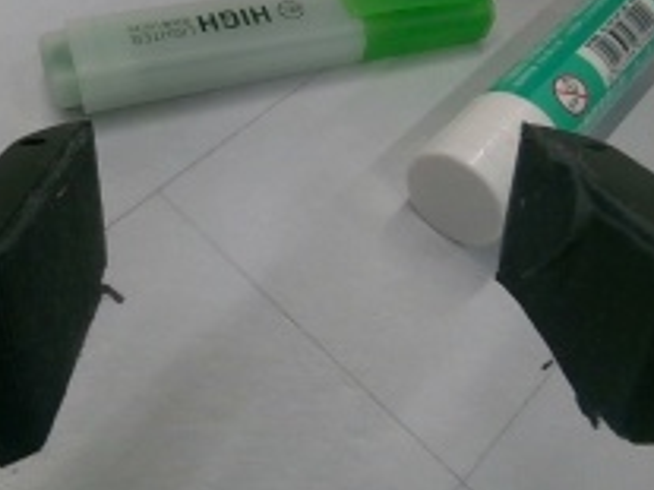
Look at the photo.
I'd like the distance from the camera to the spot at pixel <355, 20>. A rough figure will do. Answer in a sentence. The z-distance from the camera to the spot at pixel <355, 20> is 7 in.
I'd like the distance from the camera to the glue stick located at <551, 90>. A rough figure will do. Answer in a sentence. The z-distance from the camera to the glue stick located at <551, 90> is 6 in.
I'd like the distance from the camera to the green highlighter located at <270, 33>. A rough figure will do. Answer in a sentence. The z-distance from the camera to the green highlighter located at <270, 33> is 7 in.
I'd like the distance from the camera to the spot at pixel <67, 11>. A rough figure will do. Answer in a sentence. The z-distance from the camera to the spot at pixel <67, 11> is 7 in.
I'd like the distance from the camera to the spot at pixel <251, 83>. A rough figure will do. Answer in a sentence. The z-distance from the camera to the spot at pixel <251, 83> is 7 in.
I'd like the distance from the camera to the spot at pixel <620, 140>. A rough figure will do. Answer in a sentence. The z-distance from the camera to the spot at pixel <620, 140> is 7 in.
